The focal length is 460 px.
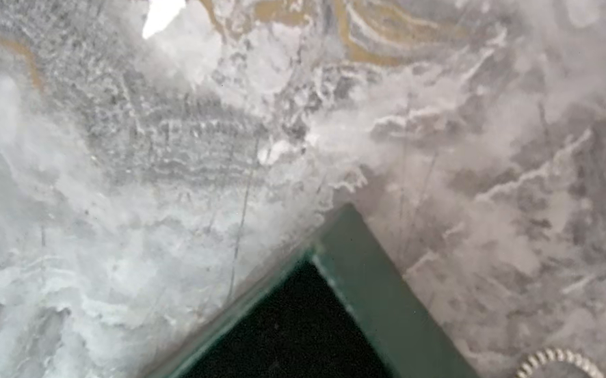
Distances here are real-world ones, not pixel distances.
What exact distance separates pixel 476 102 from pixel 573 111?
1.8 centimetres

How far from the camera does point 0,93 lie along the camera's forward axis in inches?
4.73

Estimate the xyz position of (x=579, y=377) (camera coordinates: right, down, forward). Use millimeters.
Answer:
(57, 36, 91)

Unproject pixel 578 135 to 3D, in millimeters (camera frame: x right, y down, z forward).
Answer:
(53, -10, 86)

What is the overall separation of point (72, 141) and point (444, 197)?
0.090 m

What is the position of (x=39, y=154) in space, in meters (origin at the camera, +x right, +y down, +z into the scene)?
(-0.067, -0.008, 0.119)

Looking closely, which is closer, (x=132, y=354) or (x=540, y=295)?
(x=540, y=295)

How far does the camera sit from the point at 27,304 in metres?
0.127

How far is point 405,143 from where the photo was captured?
0.310 feet

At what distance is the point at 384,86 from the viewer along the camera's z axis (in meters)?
0.094

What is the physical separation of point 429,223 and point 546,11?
0.142 ft

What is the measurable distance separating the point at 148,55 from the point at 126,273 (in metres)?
0.050

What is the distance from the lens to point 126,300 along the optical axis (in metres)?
0.118

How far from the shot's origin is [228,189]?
0.107 metres

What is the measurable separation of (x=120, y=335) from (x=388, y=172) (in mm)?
80

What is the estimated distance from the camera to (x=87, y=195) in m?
0.117

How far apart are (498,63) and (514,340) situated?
5.3 centimetres

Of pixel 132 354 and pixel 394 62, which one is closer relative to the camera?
pixel 394 62

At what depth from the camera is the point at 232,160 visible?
0.346 ft

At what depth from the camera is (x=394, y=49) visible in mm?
93
